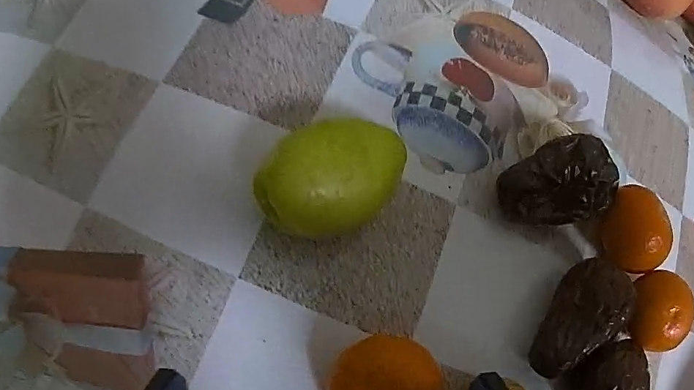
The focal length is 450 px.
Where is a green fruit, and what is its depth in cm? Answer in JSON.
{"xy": [334, 173], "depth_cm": 13.2}
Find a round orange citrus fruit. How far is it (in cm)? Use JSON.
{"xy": [386, 387], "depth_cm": 12.7}
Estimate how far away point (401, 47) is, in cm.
18.6
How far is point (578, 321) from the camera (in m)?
0.145
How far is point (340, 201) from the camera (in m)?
0.134
